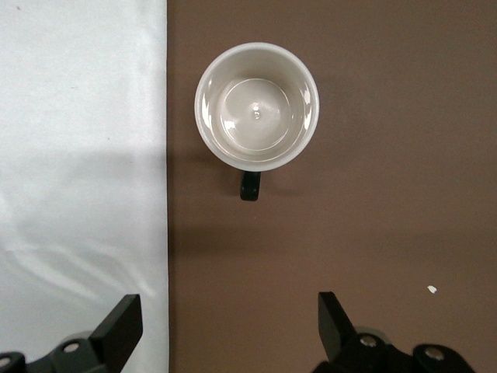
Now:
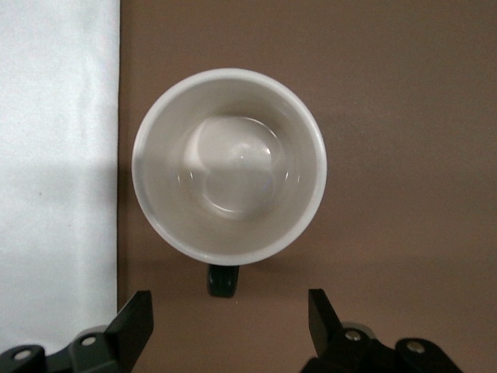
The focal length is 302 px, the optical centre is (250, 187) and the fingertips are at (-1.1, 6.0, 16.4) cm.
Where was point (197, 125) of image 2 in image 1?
[226, 84]
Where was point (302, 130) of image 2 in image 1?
[303, 84]
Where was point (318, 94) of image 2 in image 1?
[315, 60]
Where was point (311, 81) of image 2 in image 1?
[310, 51]
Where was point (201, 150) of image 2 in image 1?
[228, 102]
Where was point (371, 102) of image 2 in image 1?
[354, 66]
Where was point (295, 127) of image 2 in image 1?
[298, 85]
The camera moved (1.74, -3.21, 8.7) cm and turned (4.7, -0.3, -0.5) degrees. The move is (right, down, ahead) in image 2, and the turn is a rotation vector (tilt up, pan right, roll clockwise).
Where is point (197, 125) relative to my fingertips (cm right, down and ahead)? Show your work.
Same point in image 1: (226, 84)
Lens distortion: small
Without the rotation = (226, 84) rotated by (-4.7, 0.3, 0.5) degrees = (229, 111)
Disparity in x = 229 - 197 = 32 px
Pixels from centre = 229 - 250 = -21 px
Depth = (focal length * move right - pixels from centre * move ahead) / disparity = (302 * 1.74 - (-21) * 8.7) / 32 = (525.48 - (-182.7)) / 32 = 708.18 / 32 = 22.1 cm
Right of the camera = (x - centre x) * depth / focal length = (197 - 250) * 22.1 / 302 = -3.9 cm
Down from the camera = (y - centre y) * depth / focal length = (125 - 187) * 22.1 / 302 = -4.5 cm
Offset = (right, down, depth) - fingertips = (-3.9, -4.5, 22.1) - (-1.1, 6.0, 16.4) = (-2.8, -10.5, 5.7) cm
If I closed now, would that point be between the fingertips? no
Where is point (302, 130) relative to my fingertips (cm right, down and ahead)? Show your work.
Same point in image 1: (303, 84)
Lens distortion: small
Without the rotation = (303, 84) rotated by (-4.7, 0.3, 0.5) degrees = (304, 111)
Disparity in y = 111 - 130 = -19 px
Pixels from centre = 111 - 187 = -76 px
Depth = (focal length * move down - pixels from centre * move ahead) / disparity = (302 * (-3.21) - (-76) * 8.7) / (-19) = (-969.42 - (-661.2)) / (-19) = -308.22 / (-19) = 16.2 cm
Right of the camera = (x - centre x) * depth / focal length = (302 - 250) * 16.2 / 302 = 2.8 cm
Down from the camera = (y - centre y) * depth / focal length = (130 - 187) * 16.2 / 302 = -3.1 cm
Offset = (right, down, depth) - fingertips = (2.8, -3.1, 16.2) - (-1.1, 6.0, 16.4) = (3.9, -9.1, -0.2) cm
If I closed now, would that point be between the fingertips? no
